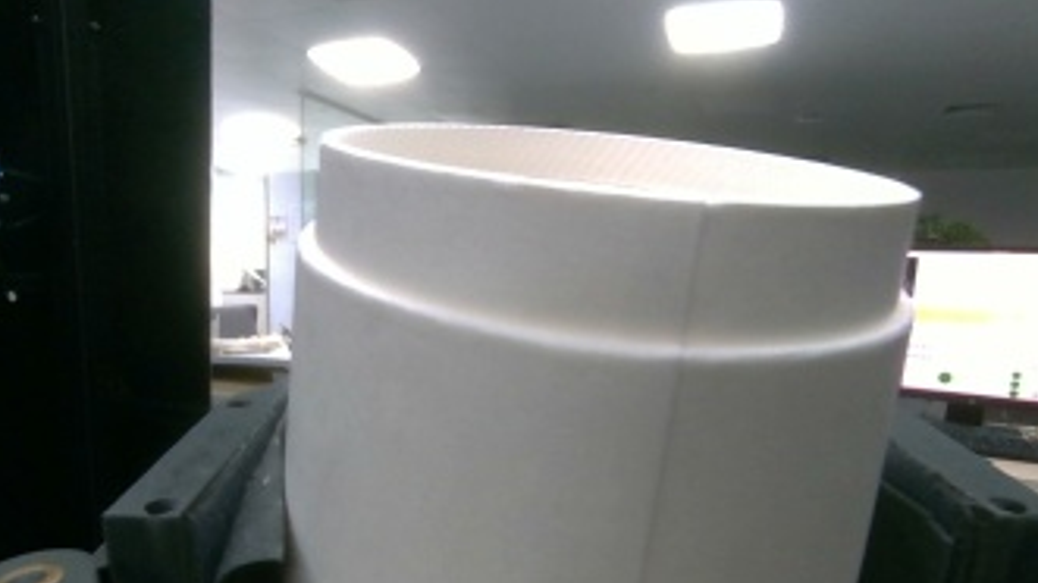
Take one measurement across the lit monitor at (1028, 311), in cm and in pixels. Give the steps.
Actual size ≈ 34.3 cm
Opposite edges: (1026, 402), (1030, 252)
Size in pixels = √((1030 - 1026)² + (402 - 252)²) = 150 px
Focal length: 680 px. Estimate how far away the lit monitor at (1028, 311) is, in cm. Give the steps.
Distance = focal length × actual size / size in pixels = 680 × 34.3 / 150 = 155.5 cm
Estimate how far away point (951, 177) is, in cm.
509.4
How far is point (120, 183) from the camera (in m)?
1.358
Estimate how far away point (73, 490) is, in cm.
137.7
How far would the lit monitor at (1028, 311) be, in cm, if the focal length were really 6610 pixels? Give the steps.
Distance = focal length × actual size / size in pixels = 6610 × 34.3 / 150 = 1511.5 cm
